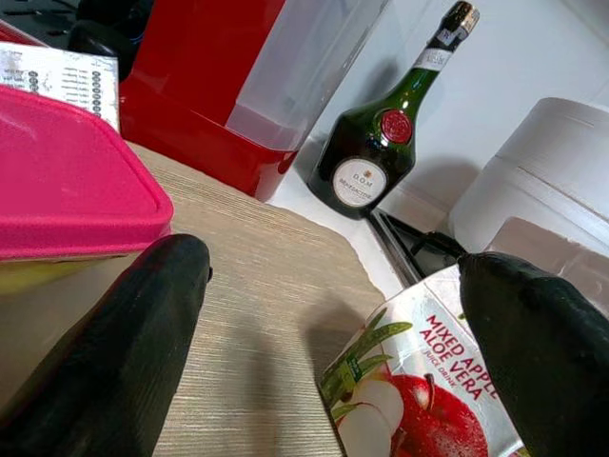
Input: Between the mixed apple drink pouch at (419, 389) and the green bottle at (380, 143), how much farther out is the latter?
1. 15.9 cm 2. 26.2 cm
Output: 2
Input: Between the spot at pixel (101, 178) and the spot at pixel (323, 347), how much farther out is the latter?
1. 6.3 cm 2. 10.2 cm
Output: 2
Input: Between the spot at pixel (304, 252) and the spot at pixel (409, 41), how much farther out is the latter?
1. 17.9 cm 2. 4.7 cm 3. 34.8 cm 4. 9.2 cm
Output: 1
Input: Between the spot at pixel (463, 268) and the spot at pixel (290, 327), how much farther out is the latter?
1. 6.7 cm 2. 10.7 cm
Output: 2
Input: Estimate the true distance between the pink lid at (67, 181) and the mixed apple drink pouch at (419, 389).
1. 67.0 cm 2. 23.0 cm 3. 13.5 cm 4. 39.2 cm
Output: 3
Input: how far away is the pink lid at (67, 181) from the camera in this shot
1. 1.4 cm 2. 9.7 cm 3. 5.1 cm 4. 2.7 cm
Output: 2
Input: Would the spot at pixel (491, 280) be more than 20 cm from the camera in this shot?
1. Yes 2. No
Output: 2
